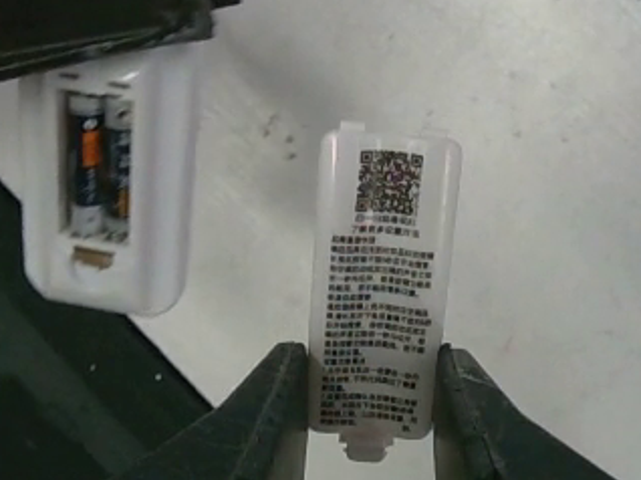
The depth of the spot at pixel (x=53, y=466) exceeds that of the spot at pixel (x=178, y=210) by 18.7cm.
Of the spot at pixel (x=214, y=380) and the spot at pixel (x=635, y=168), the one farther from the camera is the spot at pixel (x=214, y=380).
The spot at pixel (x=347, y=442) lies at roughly 14.6cm from the camera.
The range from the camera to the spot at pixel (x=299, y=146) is 36.3cm.
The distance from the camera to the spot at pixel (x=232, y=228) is 37.6cm.
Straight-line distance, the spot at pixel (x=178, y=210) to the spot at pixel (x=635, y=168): 20.4cm.
